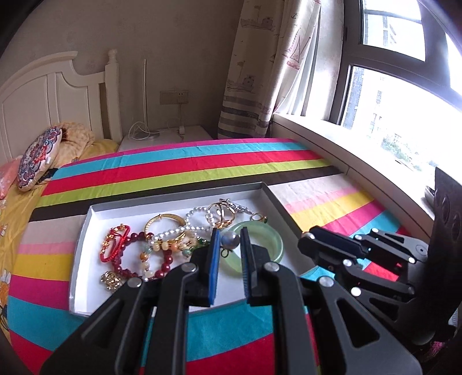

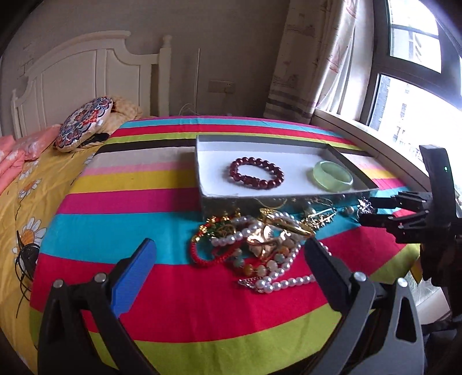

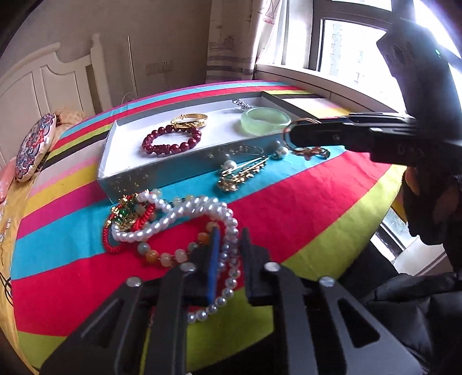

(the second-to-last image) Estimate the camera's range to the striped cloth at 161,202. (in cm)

19.9 centimeters

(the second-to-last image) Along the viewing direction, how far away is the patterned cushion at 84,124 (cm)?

55.4 centimeters

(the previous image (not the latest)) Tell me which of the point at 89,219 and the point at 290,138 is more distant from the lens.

the point at 290,138

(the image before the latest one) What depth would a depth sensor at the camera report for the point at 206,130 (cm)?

42.1 centimeters

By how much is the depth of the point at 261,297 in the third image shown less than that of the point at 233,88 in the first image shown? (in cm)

73.6 centimeters

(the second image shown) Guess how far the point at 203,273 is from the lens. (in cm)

13.6 centimeters

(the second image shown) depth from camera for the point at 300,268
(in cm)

14.7 centimeters

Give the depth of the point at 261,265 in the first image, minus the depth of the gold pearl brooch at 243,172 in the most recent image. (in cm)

-9.4 centimeters

